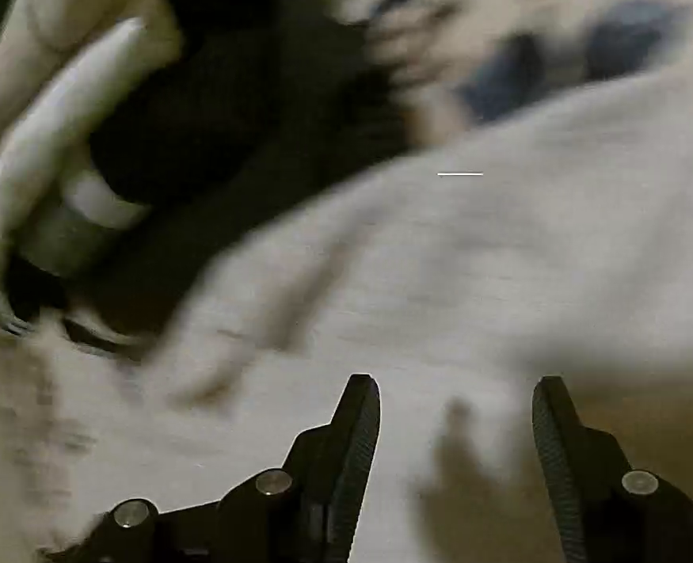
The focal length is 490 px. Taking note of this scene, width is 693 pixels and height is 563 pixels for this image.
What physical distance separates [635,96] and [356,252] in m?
0.161

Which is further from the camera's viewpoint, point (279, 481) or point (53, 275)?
point (53, 275)

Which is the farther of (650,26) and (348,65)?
(348,65)

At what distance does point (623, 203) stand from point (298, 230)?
0.564 feet

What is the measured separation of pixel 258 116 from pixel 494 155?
12.0 cm

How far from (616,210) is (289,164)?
164mm

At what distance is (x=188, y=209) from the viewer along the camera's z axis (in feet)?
0.939

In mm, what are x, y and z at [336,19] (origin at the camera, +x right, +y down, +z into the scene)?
(-12, -144, 246)

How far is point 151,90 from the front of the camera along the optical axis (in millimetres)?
235

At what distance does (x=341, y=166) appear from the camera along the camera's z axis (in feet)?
0.821

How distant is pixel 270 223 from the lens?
0.922ft

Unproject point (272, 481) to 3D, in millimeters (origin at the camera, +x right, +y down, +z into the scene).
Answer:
(-15, 36, 84)

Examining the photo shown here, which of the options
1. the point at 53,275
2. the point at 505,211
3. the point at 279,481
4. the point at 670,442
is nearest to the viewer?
the point at 279,481

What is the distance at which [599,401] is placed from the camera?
0.173 metres

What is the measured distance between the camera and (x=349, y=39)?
0.236m

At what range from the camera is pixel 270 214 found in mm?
276

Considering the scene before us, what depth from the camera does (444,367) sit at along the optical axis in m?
0.224

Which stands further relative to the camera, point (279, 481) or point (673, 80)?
point (673, 80)

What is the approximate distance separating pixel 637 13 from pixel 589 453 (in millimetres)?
193

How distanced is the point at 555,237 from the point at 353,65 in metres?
0.129

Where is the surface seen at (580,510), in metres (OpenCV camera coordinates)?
(0.038, 0.040, 0.071)

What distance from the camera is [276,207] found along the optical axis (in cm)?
27.3

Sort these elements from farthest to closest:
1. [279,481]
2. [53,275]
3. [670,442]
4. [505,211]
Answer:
1. [53,275]
2. [505,211]
3. [670,442]
4. [279,481]
